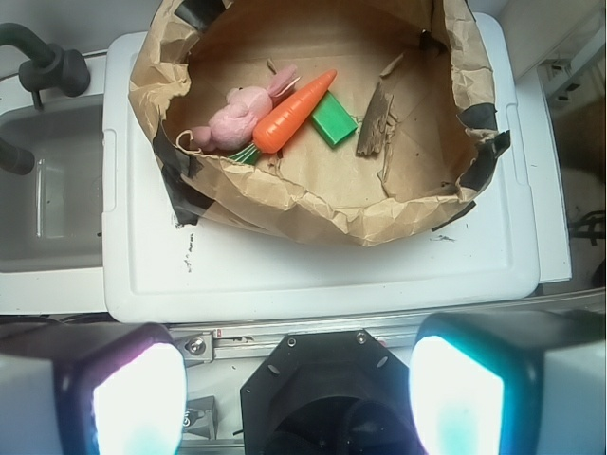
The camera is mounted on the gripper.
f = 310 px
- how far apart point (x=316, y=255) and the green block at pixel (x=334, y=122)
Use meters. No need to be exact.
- ~0.12 m
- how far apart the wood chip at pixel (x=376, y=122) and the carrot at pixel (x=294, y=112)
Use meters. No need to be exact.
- ~0.08 m
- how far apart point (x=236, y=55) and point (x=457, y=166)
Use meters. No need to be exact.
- ~0.24 m
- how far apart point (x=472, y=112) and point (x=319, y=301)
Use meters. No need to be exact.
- ~0.19 m
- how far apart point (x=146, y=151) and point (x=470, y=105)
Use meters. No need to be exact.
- ~0.27 m
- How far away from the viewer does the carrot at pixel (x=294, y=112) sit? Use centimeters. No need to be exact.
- ~27 cm
